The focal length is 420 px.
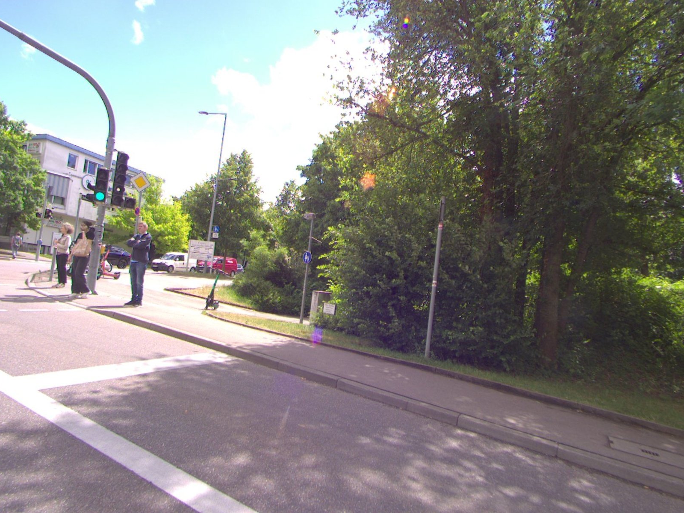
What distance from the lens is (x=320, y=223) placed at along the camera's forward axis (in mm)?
24187

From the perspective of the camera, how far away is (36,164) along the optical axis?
113 ft

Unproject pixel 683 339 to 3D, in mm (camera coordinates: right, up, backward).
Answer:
(7898, -1860, -10060)

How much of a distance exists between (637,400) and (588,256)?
11.1ft

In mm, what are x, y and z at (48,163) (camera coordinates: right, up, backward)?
(-27456, 8315, -38529)

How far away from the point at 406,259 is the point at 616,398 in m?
4.42

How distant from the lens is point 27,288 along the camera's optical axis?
10.7m

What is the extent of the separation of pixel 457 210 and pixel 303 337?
4112mm

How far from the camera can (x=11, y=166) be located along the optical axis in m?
31.3

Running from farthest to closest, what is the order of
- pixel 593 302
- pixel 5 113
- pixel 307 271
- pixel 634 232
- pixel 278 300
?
pixel 5 113 → pixel 307 271 → pixel 278 300 → pixel 593 302 → pixel 634 232

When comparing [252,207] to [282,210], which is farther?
[282,210]

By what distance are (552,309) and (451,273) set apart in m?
2.50

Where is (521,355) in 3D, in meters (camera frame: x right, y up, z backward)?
(3.57, -1.91, -8.52)

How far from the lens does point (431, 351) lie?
7779 mm

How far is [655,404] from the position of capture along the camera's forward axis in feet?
24.3

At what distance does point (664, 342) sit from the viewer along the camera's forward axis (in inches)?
403

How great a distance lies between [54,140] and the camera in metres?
38.8

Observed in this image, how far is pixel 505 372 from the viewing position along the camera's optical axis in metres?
8.11

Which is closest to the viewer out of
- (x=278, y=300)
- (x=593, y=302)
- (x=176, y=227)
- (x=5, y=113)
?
(x=593, y=302)

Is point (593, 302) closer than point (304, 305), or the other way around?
point (593, 302)

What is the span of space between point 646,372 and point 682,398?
3.76 feet

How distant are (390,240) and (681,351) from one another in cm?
695

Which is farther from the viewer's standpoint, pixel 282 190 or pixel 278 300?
pixel 282 190
